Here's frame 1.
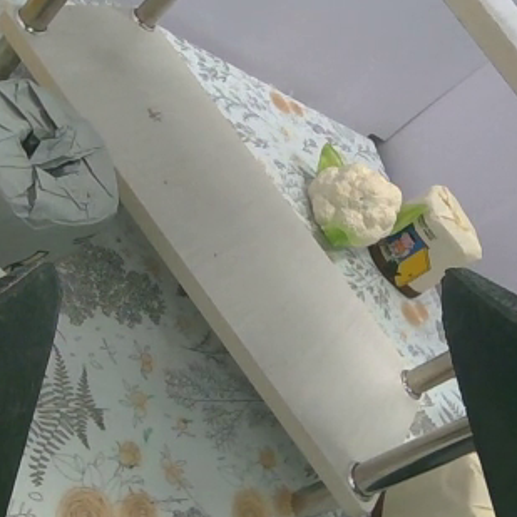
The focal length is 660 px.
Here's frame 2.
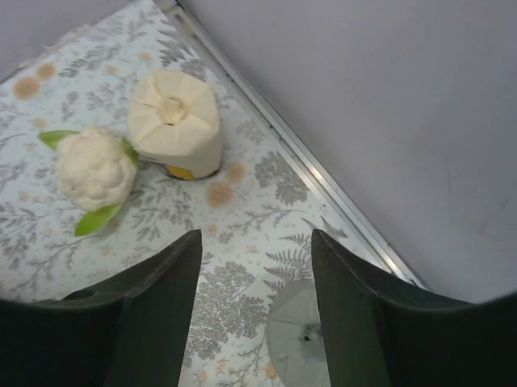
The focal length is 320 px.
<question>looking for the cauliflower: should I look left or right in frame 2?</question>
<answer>left</answer>
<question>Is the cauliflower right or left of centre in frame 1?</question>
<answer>right</answer>
